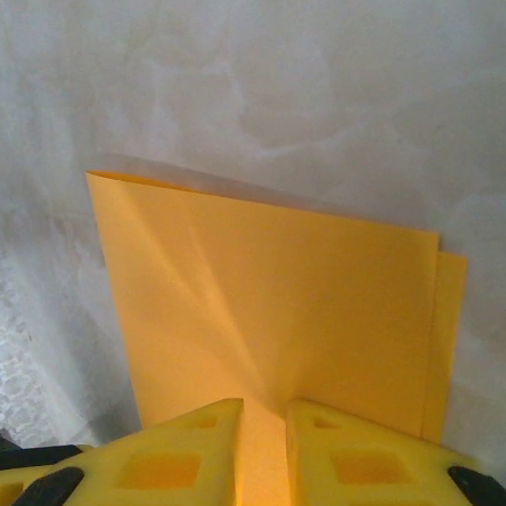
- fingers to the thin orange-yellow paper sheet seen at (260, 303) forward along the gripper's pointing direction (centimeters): 0.7
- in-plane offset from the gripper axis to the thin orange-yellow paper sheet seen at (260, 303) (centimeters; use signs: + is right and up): -0.2, 2.4
